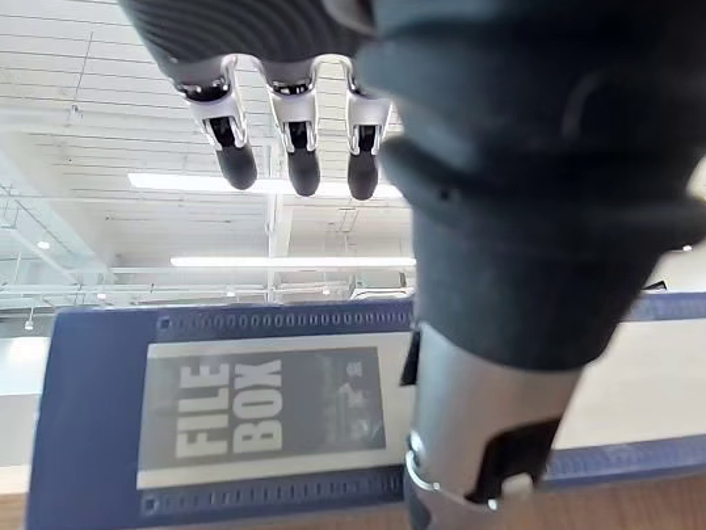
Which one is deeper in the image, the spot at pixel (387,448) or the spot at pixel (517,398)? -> spot at pixel (387,448)
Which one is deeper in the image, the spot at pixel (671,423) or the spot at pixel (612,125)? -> spot at pixel (671,423)
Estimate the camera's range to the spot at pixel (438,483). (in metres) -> 0.079
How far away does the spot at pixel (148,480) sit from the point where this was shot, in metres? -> 0.080
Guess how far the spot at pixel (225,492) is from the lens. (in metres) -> 0.081
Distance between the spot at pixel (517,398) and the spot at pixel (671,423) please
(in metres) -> 0.073
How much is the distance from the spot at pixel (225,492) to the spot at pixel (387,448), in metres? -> 0.035
